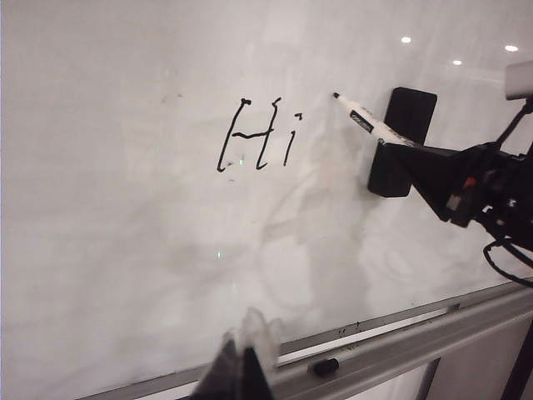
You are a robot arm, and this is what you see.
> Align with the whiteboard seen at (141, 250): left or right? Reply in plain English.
I'm going with left.
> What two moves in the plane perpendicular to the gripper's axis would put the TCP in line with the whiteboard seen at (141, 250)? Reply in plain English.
Move 104 mm left and 112 mm down.
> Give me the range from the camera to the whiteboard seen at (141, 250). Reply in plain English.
It's 320 mm away.
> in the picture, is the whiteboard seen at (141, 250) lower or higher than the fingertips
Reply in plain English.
The whiteboard seen at (141, 250) is higher in the picture.
